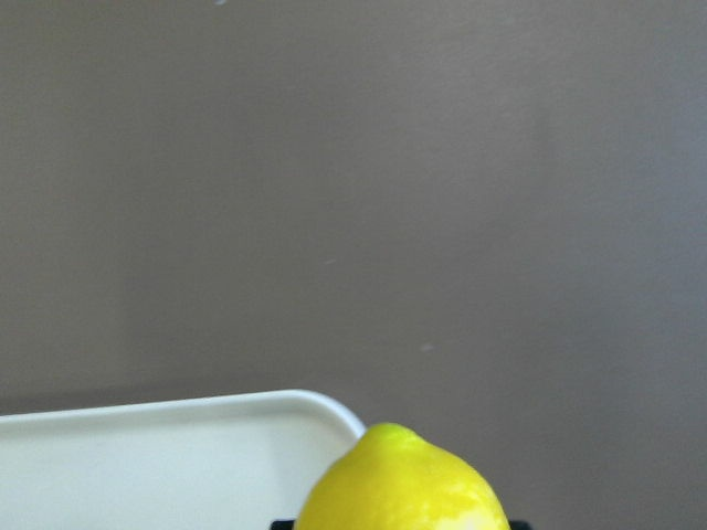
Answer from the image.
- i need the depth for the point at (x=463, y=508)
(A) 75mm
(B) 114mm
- B
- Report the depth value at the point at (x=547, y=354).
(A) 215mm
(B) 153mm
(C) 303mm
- A
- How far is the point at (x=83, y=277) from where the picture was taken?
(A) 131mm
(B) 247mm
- B
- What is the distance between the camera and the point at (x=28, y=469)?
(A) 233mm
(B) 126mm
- A
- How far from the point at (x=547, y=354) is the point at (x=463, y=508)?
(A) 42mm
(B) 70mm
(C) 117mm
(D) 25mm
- C
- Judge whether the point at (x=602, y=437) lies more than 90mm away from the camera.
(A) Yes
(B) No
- A
